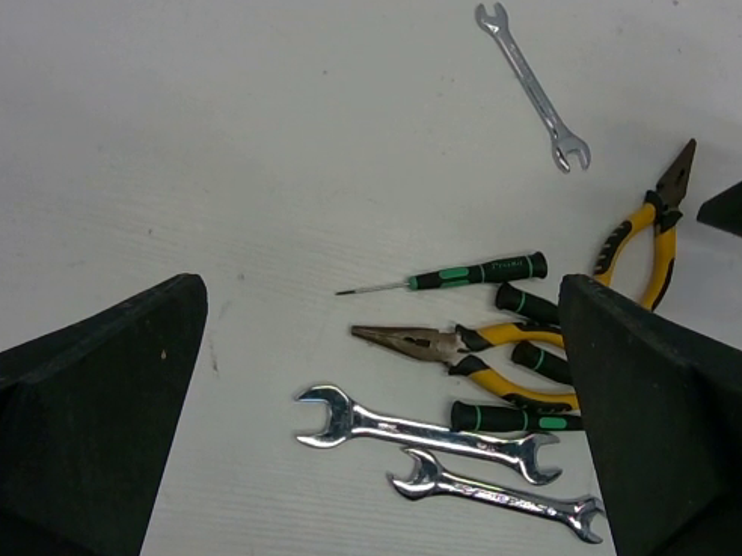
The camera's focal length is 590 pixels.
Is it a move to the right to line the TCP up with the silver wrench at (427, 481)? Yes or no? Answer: Yes
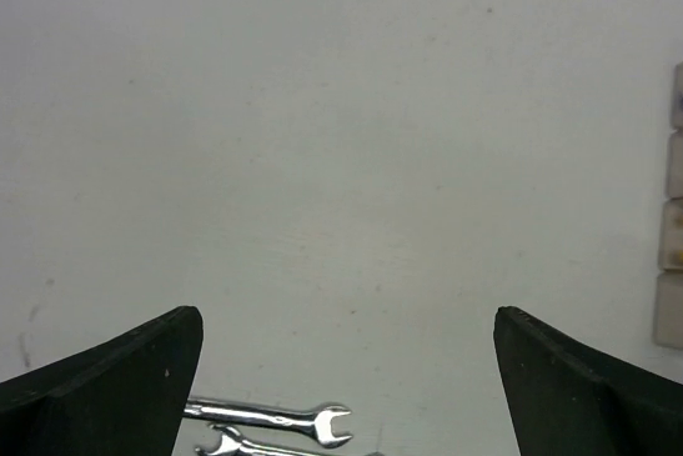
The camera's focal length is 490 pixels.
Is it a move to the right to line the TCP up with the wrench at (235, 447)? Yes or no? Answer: No
